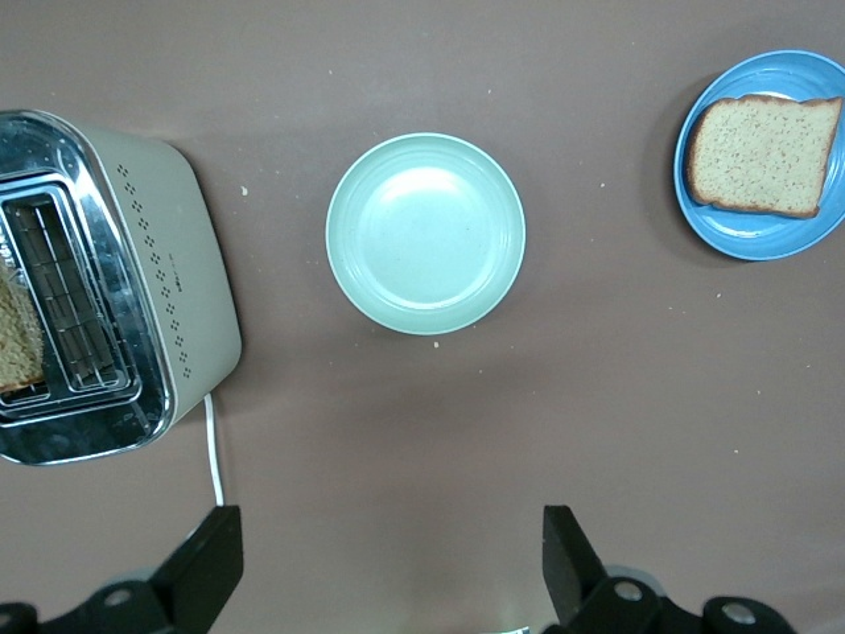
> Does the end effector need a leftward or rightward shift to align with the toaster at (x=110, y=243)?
left
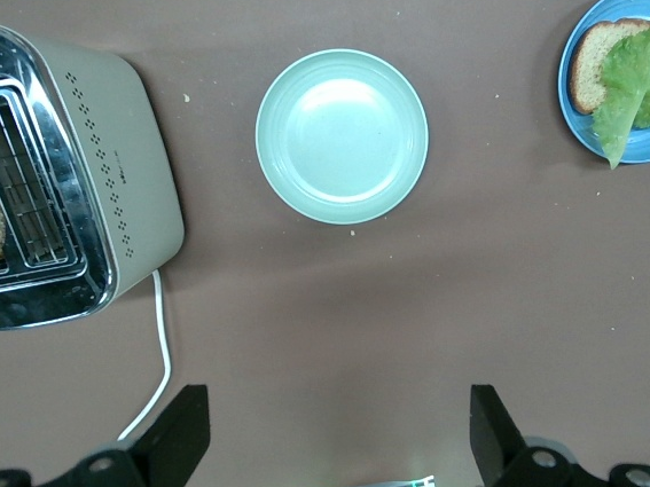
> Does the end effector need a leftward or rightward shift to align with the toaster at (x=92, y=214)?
left
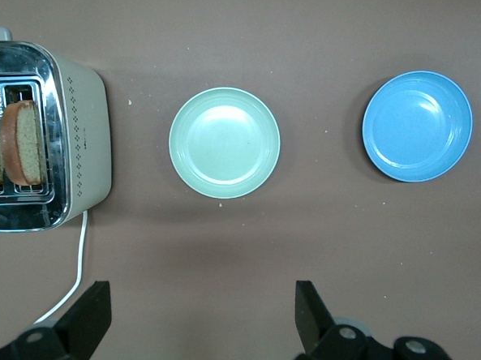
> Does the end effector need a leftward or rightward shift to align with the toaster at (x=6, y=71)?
left
